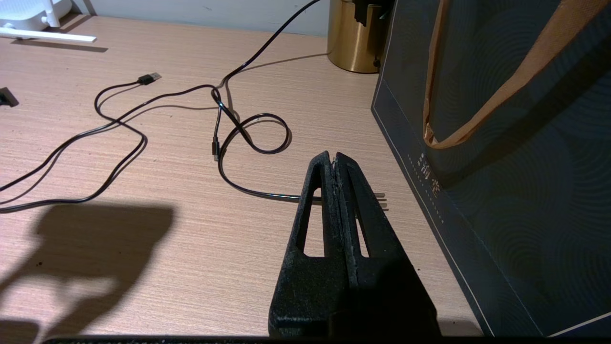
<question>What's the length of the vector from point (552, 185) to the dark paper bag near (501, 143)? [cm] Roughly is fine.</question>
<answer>5 cm</answer>
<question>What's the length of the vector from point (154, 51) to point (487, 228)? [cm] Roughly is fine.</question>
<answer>57 cm</answer>
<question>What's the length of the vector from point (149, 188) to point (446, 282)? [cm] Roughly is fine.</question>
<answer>33 cm</answer>
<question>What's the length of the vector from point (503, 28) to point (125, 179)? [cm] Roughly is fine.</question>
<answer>39 cm</answer>
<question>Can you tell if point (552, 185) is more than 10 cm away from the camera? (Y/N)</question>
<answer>Y</answer>
